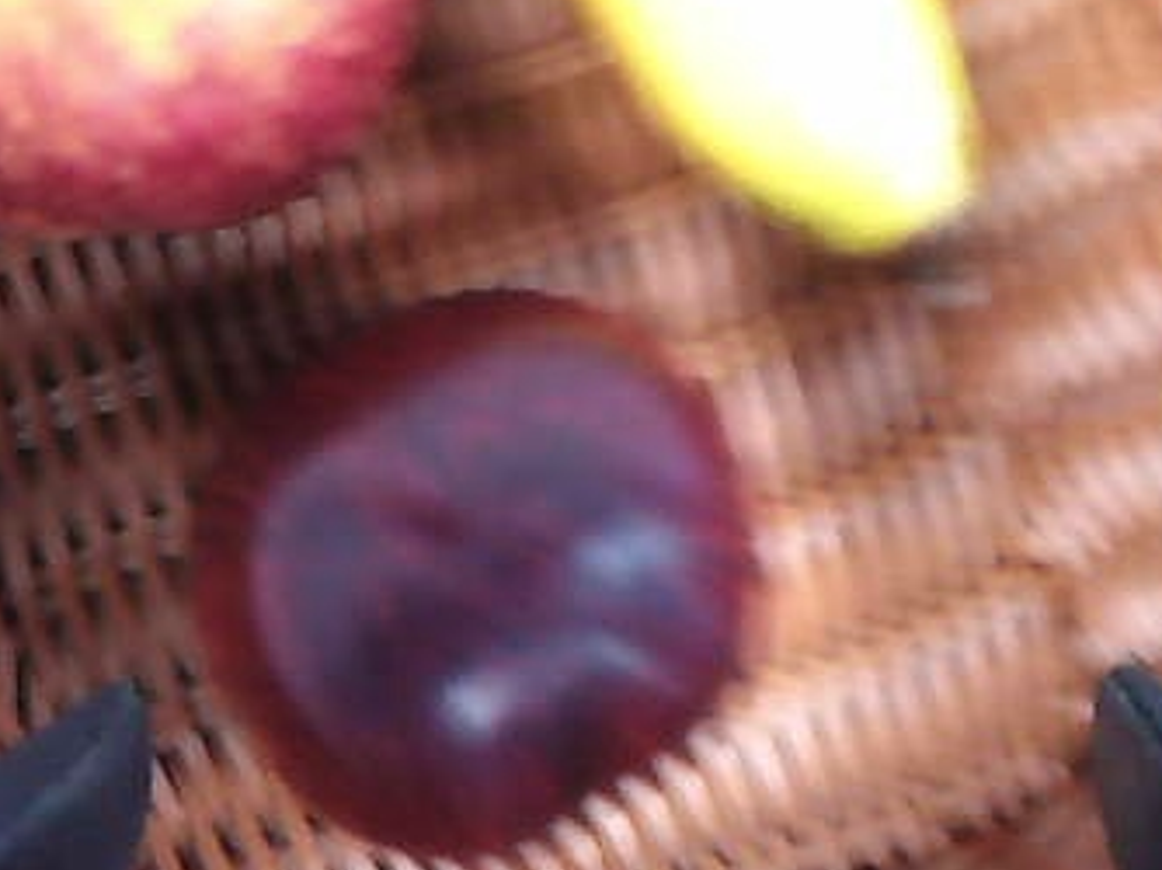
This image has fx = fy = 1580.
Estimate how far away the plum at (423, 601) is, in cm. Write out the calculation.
Real span ≈ 5.8 cm
Edges: (244, 722), (714, 405)
Span in the image = √((714 - 244)² + (722 - 405)²) = 567 px
Distance from the camera = focal length × real span / span in the image = 1580 × 5.8 / 567 = 16.2 cm
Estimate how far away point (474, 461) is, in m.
0.15
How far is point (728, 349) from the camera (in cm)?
21.5
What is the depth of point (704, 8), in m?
0.18
